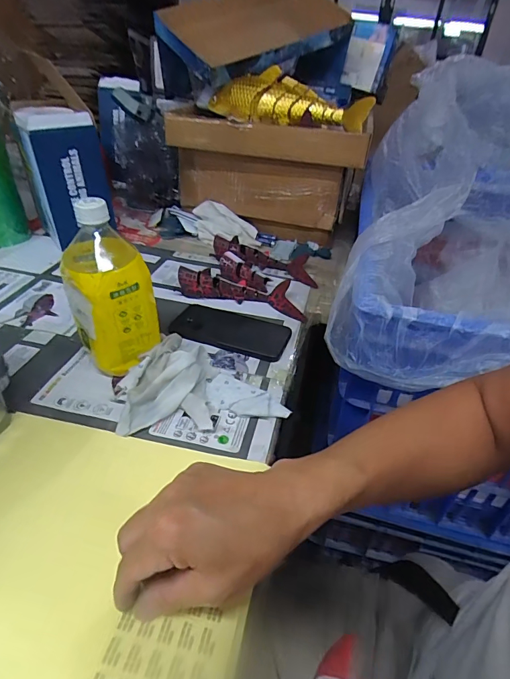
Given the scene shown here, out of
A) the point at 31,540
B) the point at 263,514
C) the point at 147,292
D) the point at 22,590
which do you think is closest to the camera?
the point at 263,514

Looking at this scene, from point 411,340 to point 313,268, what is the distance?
0.342 metres

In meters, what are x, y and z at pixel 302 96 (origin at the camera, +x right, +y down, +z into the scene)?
(0.082, -0.415, 0.672)

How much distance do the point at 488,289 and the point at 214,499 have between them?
1077 millimetres

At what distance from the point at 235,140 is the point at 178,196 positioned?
0.225m

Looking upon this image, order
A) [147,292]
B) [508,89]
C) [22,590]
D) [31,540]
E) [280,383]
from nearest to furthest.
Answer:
[22,590] < [31,540] < [147,292] < [280,383] < [508,89]

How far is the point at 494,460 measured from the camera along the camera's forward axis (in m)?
0.346

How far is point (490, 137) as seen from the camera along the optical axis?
3.268ft

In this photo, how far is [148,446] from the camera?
1.333 ft

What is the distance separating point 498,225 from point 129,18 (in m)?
1.020

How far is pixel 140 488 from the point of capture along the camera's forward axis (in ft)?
1.234

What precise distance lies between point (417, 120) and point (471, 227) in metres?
0.341

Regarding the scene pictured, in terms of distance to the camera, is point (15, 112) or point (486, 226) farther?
point (486, 226)

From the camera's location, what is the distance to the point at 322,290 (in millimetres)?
698

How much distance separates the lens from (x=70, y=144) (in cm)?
64.9

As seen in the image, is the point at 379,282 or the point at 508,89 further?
the point at 508,89

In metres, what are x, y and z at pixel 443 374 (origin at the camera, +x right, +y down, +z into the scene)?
(0.219, 0.041, 0.459)

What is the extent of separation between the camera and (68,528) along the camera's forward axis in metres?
0.342

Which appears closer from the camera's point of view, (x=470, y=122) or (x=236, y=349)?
(x=236, y=349)

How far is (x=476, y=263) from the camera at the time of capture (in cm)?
107.2

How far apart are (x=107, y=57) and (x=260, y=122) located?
0.466m

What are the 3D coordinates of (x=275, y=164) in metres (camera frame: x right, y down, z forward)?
(0.039, -0.330, 0.742)

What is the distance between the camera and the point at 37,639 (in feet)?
0.898
